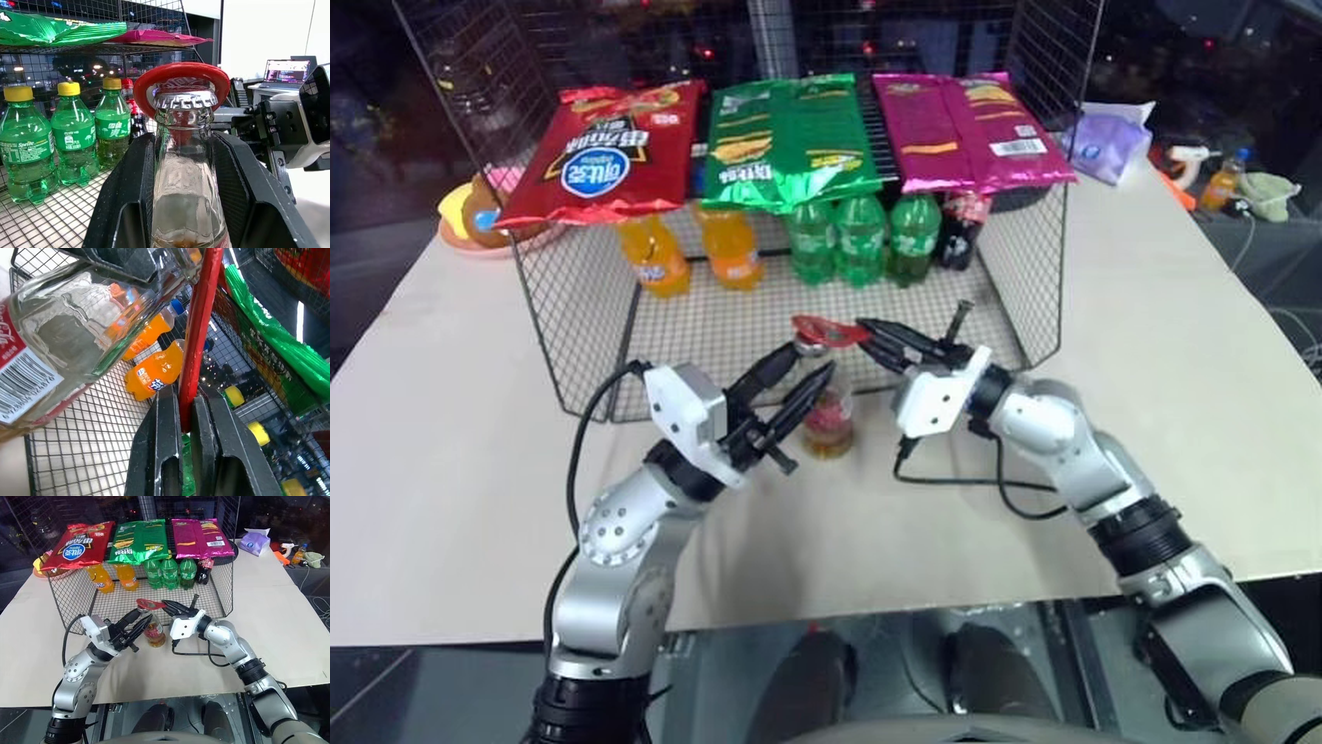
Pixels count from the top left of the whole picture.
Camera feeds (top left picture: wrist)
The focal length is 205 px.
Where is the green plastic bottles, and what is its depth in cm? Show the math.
Location: (27, 149)
Endpoints: (18, 86), (34, 203)
Span in pixels = sqrt((34 - 18)^2 + (203 - 86)^2) = 118 px
True span: about 16.3 cm
Distance = focal length * true span / span in pixels = 205 * 16.3 / 118 = 28.3 cm
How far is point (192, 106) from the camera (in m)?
0.088
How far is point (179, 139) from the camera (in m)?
0.096
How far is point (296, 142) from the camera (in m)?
0.145
